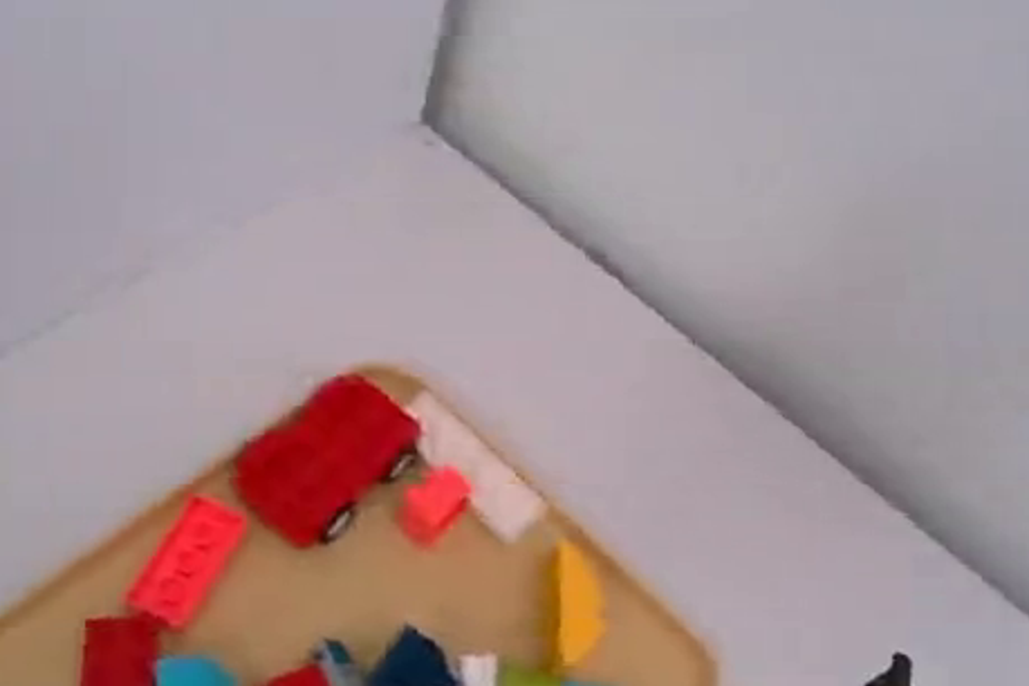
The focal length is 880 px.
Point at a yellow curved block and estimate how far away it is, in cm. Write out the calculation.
Pixel: (579, 592)
Edge pixels: (579, 550), (579, 660)
Apparent span = 660 - 550 = 110 px
Real span: about 5.6 cm
Distance = focal length * real span / apparent span = 880 * 5.6 / 110 = 44.8 cm
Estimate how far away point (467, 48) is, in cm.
61.7
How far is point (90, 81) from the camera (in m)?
0.402
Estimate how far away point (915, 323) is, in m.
0.499
